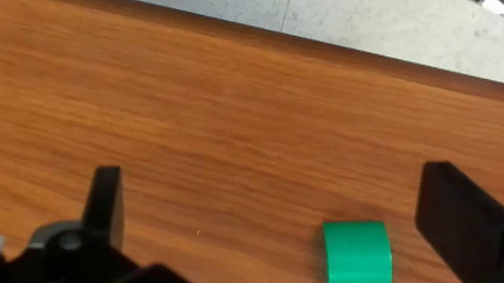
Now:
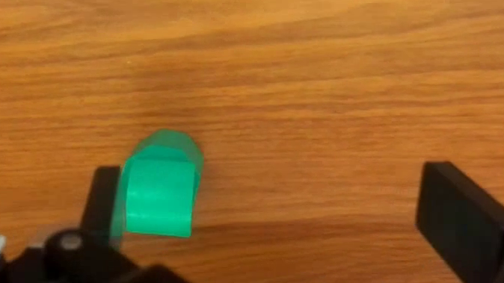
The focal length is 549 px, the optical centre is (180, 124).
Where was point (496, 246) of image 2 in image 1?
on the gripper
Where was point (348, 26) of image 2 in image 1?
out of view
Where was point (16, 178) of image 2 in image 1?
out of view
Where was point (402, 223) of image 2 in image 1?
out of view
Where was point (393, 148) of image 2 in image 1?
out of view
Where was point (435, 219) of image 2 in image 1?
on the gripper
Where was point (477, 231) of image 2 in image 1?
on the gripper
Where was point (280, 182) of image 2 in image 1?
out of view
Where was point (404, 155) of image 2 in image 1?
out of view
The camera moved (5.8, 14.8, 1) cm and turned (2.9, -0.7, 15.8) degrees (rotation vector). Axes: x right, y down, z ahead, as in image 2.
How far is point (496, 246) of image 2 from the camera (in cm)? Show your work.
Match in image 1: it moves with the camera, so can't triangulate
Depth by eye ≈ 11.9 cm
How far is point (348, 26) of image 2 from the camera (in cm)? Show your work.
Match in image 1: out of view, so can't triangulate
Depth by eye ≈ 27.1 cm
